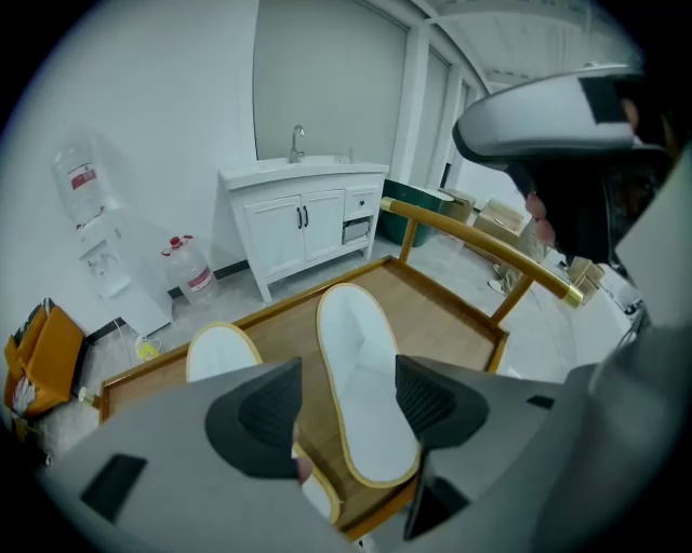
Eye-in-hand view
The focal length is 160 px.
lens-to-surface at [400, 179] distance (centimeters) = 182
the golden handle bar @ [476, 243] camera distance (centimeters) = 22
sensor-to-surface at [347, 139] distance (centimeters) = 124
